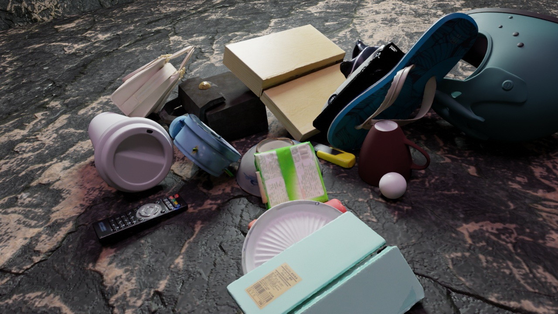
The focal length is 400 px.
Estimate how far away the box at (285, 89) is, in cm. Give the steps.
Edge pixels: (230, 44), (316, 134)
Actual span across the view: about 26.1 cm
Span in the image = sqrt((316 - 230)^2 + (134 - 44)^2) = 124 px
Distance from the camera = focal length * actual span / span in the image = 400 * 26.1 / 124 = 84.2 cm
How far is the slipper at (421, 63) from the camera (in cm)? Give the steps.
Edge pixels: (337, 147), (474, 20)
Actual span across the view: about 30.3 cm
Span in the image = sqrt((474 - 337)^2 + (147 - 20)^2) = 187 px
Distance from the camera = focal length * actual span / span in the image = 400 * 30.3 / 187 = 64.8 cm
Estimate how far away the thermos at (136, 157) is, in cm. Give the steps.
Edge pixels: (94, 151), (173, 151)
Actual span across the view: about 14.9 cm
Span in the image = 173 - 94 = 79 px
Distance from the camera = focal length * actual span / span in the image = 400 * 14.9 / 79 = 75.4 cm
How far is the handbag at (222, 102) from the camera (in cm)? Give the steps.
Edge pixels: (178, 86), (268, 125)
Actual span across the view: about 21.2 cm
Span in the image = sqrt((268 - 178)^2 + (125 - 86)^2) = 98 px
Distance from the camera = focal length * actual span / span in the image = 400 * 21.2 / 98 = 86.5 cm
